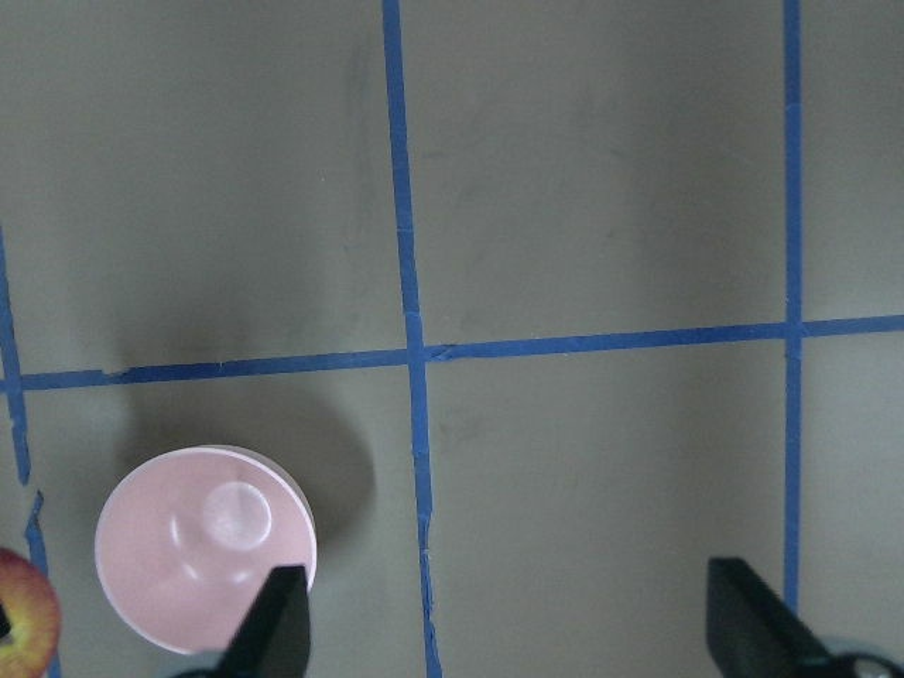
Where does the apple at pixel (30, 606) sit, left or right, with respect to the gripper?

The apple at pixel (30, 606)? left.

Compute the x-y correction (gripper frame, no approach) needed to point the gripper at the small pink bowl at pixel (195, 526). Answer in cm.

It's 17.7 centimetres to the left and 8.4 centimetres down in the gripper's frame.

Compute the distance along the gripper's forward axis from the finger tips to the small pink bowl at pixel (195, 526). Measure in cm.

24.1 centimetres from the fingertips.

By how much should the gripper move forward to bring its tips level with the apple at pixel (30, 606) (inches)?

Around 5.9 inches to go.

